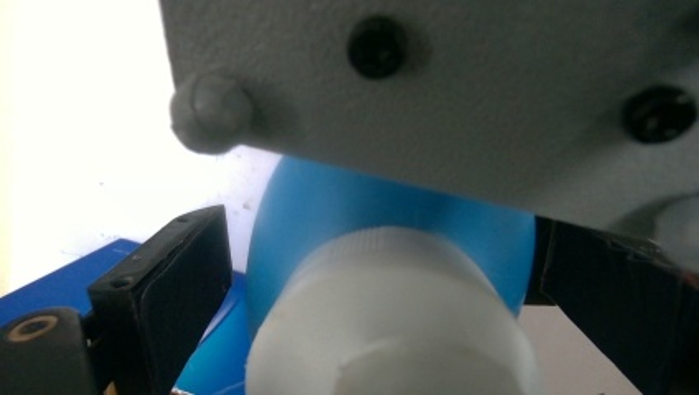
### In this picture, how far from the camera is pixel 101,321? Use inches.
about 2.4 inches

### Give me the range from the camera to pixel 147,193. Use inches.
about 14.8 inches

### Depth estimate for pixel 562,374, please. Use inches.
about 17.1 inches

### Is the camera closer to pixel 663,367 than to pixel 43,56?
yep

